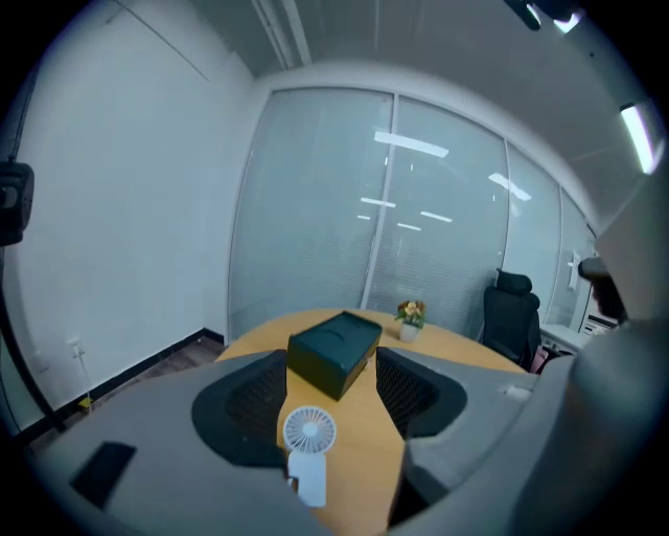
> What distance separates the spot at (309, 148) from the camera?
Approximately 1.027 metres.
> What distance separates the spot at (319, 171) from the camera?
Approximately 1.041 metres.
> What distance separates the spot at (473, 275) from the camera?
Approximately 0.986 metres.
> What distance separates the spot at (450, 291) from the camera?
Approximately 1.017 metres.
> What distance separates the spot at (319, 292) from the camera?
Approximately 1.128 metres.
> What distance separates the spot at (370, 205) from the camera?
Approximately 1.030 metres.
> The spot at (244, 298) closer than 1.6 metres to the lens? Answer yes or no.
yes
